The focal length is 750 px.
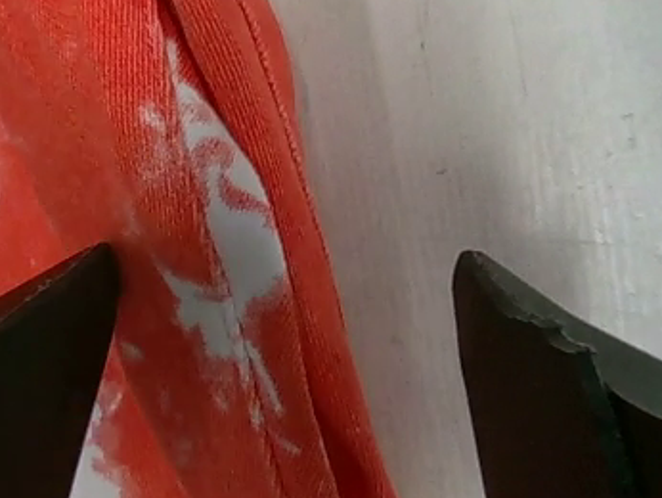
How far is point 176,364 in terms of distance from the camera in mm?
145

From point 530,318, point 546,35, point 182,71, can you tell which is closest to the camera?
point 530,318

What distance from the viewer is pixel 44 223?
0.647 ft

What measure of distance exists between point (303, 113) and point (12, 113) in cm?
7.3

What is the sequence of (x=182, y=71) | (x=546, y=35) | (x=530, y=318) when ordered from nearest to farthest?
(x=530, y=318) → (x=182, y=71) → (x=546, y=35)

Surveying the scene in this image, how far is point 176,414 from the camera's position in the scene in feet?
0.49

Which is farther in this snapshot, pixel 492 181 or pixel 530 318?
pixel 492 181

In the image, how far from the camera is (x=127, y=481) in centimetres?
19.9

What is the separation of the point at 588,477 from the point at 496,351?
0.04 m

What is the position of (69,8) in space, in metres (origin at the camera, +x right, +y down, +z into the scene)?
(-0.046, -0.042, 0.127)

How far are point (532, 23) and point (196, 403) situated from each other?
4.66 inches

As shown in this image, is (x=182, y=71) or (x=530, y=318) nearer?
(x=530, y=318)

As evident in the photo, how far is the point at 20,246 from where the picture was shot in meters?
0.20

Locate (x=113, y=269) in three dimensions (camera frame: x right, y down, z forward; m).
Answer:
(-0.042, 0.004, 0.145)

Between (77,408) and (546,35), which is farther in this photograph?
(546,35)

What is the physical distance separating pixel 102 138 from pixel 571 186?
4.35 inches

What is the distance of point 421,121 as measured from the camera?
0.610ft

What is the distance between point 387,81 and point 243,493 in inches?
4.03

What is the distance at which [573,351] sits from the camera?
0.311ft

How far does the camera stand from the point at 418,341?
18.9 cm

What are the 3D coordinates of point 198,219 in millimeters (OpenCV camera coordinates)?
(-23, -5, 130)

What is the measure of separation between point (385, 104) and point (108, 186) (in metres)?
0.08

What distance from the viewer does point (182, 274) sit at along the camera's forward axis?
134 millimetres
